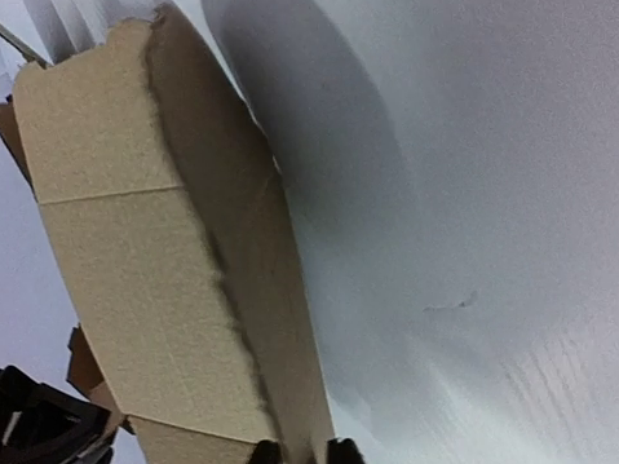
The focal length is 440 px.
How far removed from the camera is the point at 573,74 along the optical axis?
1.61 inches

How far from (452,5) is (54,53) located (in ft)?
0.889

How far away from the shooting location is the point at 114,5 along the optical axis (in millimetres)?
123

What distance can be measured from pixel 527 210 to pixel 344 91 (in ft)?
0.115

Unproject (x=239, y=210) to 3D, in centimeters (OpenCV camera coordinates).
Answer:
(-1.6, -0.5, 10.1)

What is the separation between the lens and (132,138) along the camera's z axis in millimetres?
106

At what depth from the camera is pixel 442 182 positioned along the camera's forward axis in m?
0.066

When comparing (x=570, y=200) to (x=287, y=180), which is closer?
(x=570, y=200)

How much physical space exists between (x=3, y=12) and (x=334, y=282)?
0.486 meters

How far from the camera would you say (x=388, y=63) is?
0.061 meters

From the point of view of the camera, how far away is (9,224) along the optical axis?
0.666 metres

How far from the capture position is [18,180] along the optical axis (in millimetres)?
685

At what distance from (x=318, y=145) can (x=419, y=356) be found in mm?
56

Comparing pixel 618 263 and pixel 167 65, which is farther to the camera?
pixel 167 65

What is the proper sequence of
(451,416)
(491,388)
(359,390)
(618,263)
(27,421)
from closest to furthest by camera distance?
(618,263)
(491,388)
(451,416)
(359,390)
(27,421)

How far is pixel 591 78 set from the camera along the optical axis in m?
0.040

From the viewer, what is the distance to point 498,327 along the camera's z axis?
2.95 inches

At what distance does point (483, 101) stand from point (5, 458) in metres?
0.254

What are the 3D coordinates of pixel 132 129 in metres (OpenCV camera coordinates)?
(-0.045, -0.026, 0.105)

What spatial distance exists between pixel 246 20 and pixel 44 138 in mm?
83

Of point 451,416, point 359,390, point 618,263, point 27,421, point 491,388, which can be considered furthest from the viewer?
point 27,421

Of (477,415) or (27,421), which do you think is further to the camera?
(27,421)

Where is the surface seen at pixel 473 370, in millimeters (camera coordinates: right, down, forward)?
(36, 30, 89)
